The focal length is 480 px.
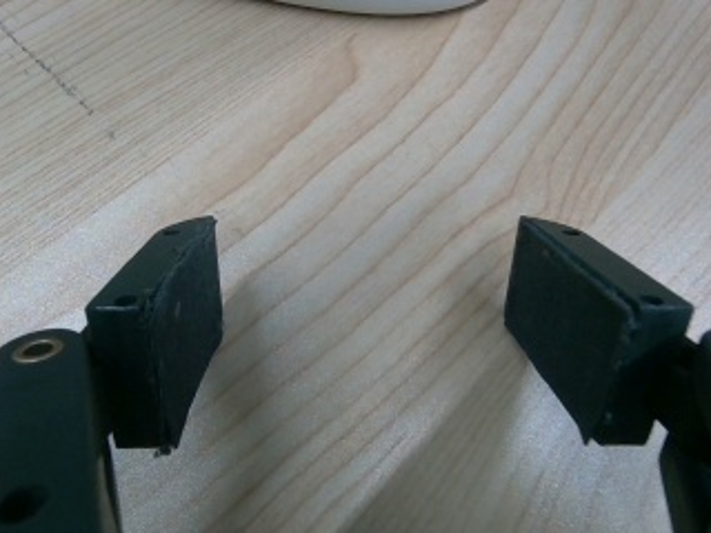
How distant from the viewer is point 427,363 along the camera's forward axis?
0.340ft

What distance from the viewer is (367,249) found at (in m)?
0.12

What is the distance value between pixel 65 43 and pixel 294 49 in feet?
0.23

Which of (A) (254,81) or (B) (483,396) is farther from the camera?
(A) (254,81)

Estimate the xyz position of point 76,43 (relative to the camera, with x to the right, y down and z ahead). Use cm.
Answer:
(-8.3, -6.7, 13.9)

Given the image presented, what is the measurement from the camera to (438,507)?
9.1 centimetres

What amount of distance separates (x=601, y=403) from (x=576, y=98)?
0.331ft

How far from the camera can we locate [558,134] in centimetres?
13.2

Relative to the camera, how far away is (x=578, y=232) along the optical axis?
0.09 metres

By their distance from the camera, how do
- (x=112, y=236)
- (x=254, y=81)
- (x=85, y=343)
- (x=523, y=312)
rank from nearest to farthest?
1. (x=85, y=343)
2. (x=523, y=312)
3. (x=112, y=236)
4. (x=254, y=81)

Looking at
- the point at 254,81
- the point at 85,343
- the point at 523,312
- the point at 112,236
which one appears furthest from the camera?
the point at 254,81

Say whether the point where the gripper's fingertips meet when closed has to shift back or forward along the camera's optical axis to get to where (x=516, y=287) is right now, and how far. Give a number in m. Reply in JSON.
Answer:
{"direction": "back", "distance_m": 0.018}

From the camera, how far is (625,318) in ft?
0.21

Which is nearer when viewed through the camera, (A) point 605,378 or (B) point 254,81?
(A) point 605,378

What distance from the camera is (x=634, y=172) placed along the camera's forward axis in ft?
0.42

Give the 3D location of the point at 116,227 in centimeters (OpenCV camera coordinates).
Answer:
(-5.8, -0.9, 11.4)

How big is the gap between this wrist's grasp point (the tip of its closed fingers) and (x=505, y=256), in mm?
31

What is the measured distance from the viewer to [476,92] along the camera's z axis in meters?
0.14

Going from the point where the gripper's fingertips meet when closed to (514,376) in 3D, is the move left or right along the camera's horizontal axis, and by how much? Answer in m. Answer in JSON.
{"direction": "right", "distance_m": 0.029}

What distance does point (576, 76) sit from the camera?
14.2cm

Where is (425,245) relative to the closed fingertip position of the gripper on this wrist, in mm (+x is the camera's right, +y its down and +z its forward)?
(12, -7, 4)

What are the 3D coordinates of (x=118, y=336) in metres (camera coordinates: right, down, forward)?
(-0.032, 0.009, 0.063)

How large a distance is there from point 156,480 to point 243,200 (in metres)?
0.07

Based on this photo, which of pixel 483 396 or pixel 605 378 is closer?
pixel 605 378

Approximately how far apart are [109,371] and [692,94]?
16.4cm

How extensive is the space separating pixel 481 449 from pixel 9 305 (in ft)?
0.35

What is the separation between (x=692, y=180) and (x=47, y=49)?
18.3cm
